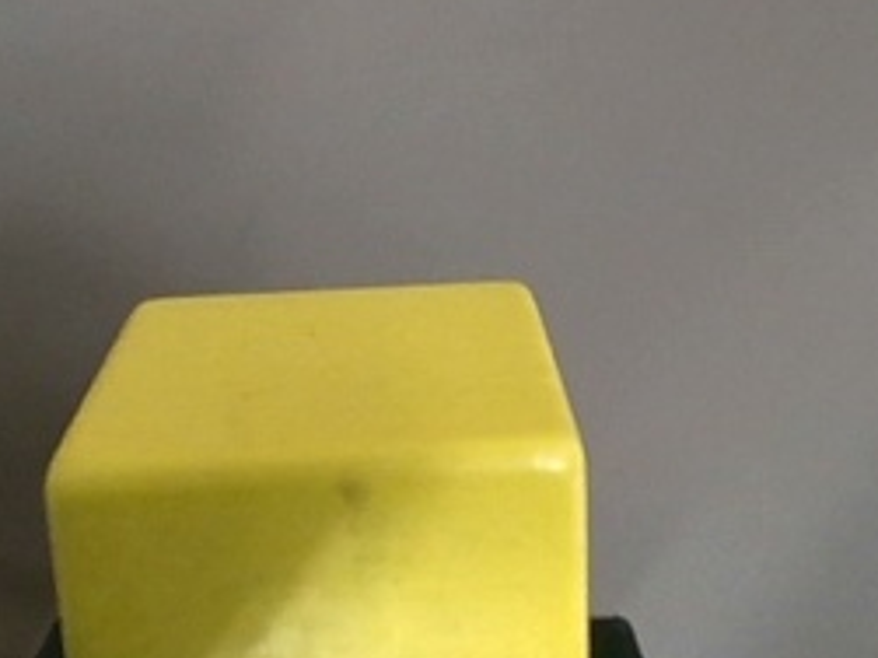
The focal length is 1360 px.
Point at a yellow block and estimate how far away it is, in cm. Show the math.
Position in the image: (313, 495)
Opposite edges: (62, 609), (586, 582)
Span in the image = √((586 - 62)² + (609 - 582)²) = 525 px
Actual span ≈ 4.9 cm
Distance = focal length · actual span / span in the image = 1360 · 4.9 / 525 = 12.7 cm
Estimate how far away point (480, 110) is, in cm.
41.2
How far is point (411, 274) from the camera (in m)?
0.425
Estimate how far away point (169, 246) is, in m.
0.399
